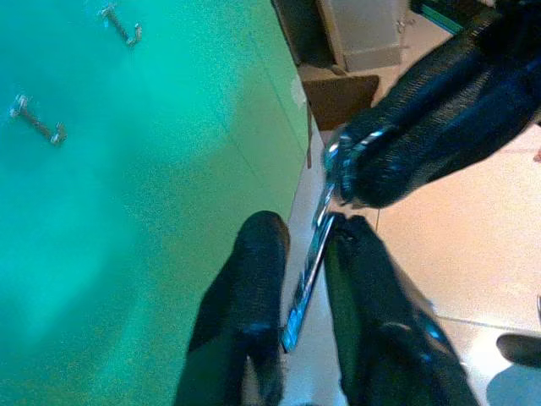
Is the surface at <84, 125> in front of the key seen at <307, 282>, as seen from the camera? Nope.
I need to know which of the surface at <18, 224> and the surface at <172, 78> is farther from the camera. surface at <172, 78>
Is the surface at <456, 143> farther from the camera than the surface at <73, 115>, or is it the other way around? surface at <73, 115>
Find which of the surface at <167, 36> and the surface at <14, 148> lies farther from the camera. surface at <167, 36>
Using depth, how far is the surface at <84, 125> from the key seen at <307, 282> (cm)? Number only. 18.7
